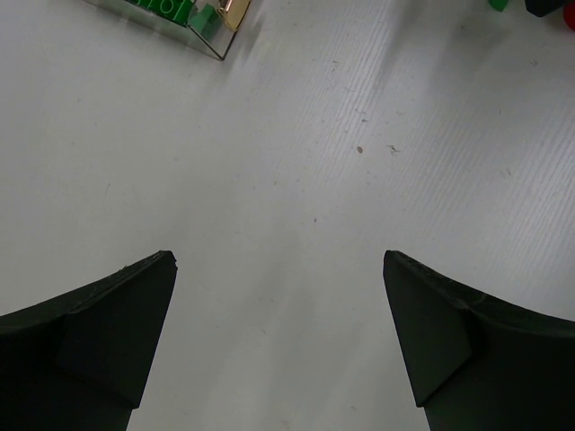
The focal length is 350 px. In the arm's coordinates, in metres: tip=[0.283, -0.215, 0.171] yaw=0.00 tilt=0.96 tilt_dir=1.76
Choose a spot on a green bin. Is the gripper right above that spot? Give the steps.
Green bin: pixel (211, 28)
Spot straight below the gripper: (331, 246)
Error right in the image ≈ -0.093 m
Error up in the image ≈ 0.184 m
Image right, in the arm's axes = (cos(yaw), sin(yaw)) = (cos(0.00), sin(0.00)) = (1.000, 0.000)
Image up, in the arm's axes = (-sin(yaw), cos(yaw)) = (0.000, 1.000)
Move = error right × image right + error up × image up = -0.093 × (1.000, 0.000) + 0.184 × (0.000, 1.000) = (-0.093, 0.184) m
Target = tip + move = (0.283, -0.215) + (-0.093, 0.184) = (0.190, -0.031) m
Distance to move = √((-0.093)² + 0.184²) = 0.206 m
Lined up (within 0.02 m)? 0.206 ≥ 0.02, so no
